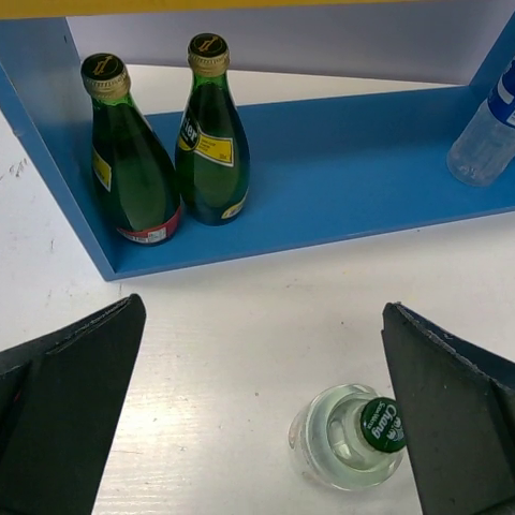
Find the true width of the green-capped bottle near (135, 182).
Probably around 2.1 inches.
